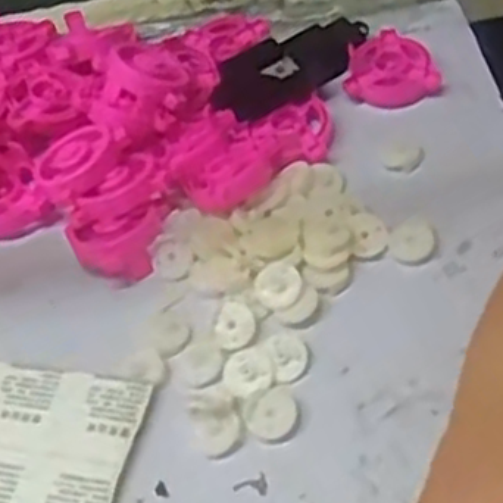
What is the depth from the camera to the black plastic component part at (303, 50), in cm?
56.0
